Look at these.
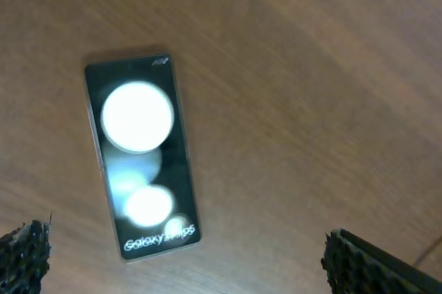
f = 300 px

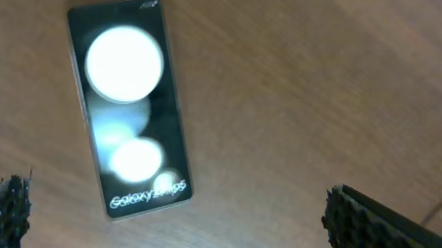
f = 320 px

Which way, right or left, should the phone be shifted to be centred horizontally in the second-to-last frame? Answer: right
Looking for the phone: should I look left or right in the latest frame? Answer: left
